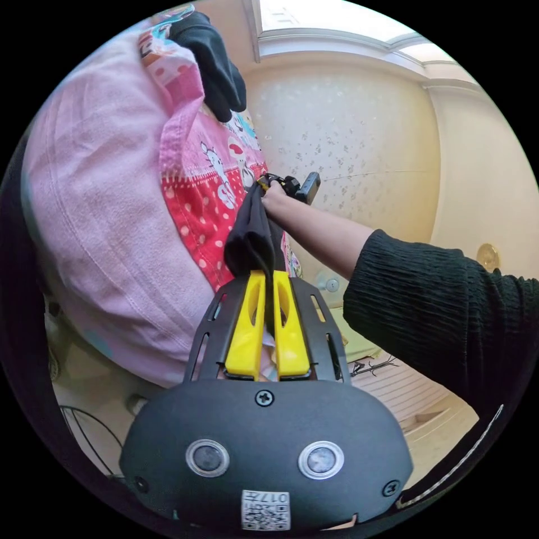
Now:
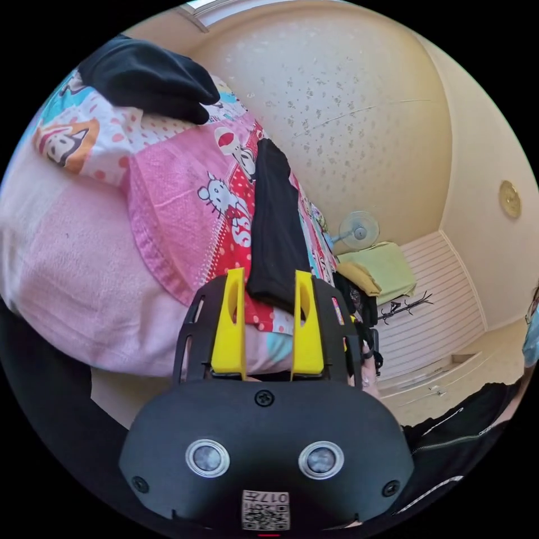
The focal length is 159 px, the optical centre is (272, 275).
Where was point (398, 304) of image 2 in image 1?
[362, 365]
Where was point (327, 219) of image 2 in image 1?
[304, 271]
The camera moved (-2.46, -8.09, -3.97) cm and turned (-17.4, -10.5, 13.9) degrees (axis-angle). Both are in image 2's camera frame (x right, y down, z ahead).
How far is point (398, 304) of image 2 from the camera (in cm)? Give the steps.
Same point in image 1: (362, 365)
Lens distortion: too large to triangulate
Depth by eye ≈ 200.7 cm
